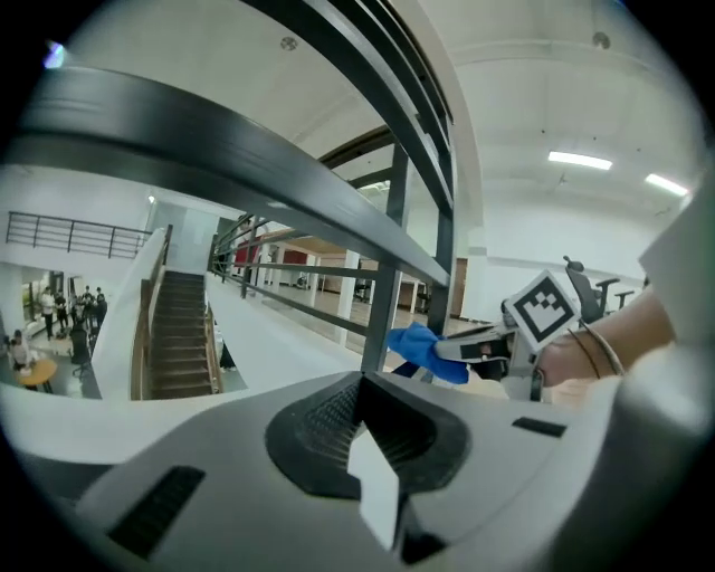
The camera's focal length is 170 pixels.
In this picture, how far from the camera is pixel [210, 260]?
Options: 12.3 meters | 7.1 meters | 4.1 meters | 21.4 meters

4.1 meters

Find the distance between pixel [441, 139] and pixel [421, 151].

0.2 meters

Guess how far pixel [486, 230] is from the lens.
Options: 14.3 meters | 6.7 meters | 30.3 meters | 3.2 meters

3.2 meters

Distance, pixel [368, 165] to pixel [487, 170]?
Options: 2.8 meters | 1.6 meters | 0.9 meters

2.8 meters

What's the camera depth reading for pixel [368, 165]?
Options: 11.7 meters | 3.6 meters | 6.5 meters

3.6 meters

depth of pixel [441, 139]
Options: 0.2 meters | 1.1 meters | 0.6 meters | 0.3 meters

0.3 meters

